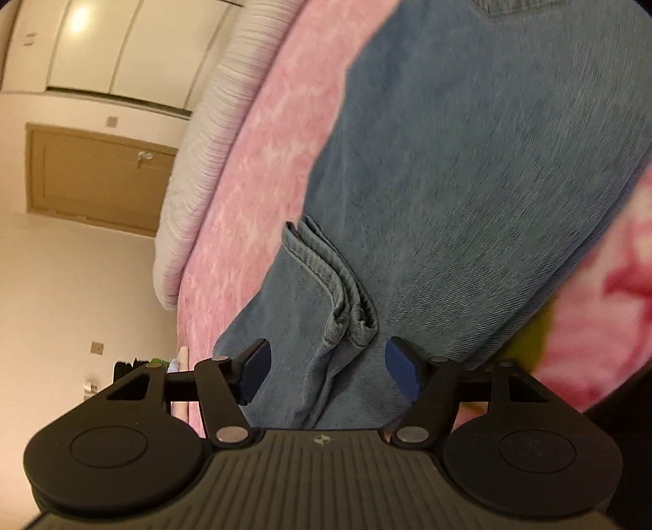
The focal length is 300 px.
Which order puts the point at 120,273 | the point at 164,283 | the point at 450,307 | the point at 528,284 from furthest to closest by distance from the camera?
the point at 120,273 → the point at 164,283 → the point at 450,307 → the point at 528,284

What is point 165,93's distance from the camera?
5.580 ft

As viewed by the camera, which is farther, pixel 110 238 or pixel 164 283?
pixel 110 238

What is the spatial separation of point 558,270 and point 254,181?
1.786 feet

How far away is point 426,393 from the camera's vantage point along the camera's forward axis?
0.241 feet

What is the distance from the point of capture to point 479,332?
0.120m

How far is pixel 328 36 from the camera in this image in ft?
1.327

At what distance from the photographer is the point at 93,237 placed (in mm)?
1932

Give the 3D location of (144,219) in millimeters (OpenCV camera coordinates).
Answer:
(-1585, -485, 2327)

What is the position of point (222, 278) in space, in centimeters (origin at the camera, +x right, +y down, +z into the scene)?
(-21.6, 1.0, 62.4)

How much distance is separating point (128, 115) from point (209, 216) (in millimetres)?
1653

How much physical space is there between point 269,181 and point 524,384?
468 millimetres

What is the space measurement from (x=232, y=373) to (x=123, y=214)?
2780 millimetres

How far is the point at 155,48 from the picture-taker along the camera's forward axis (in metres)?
1.418

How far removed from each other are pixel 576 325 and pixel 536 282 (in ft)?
0.083

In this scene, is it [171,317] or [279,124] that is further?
[171,317]

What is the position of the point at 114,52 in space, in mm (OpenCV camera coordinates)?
(-1454, -1536, 1298)

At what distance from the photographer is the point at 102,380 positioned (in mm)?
1346

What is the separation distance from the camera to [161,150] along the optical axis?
198.0cm

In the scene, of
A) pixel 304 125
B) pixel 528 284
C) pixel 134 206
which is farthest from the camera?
pixel 134 206

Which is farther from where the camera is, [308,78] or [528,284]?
[308,78]

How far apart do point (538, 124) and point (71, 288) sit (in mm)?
2361

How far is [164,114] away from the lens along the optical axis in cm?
180.3
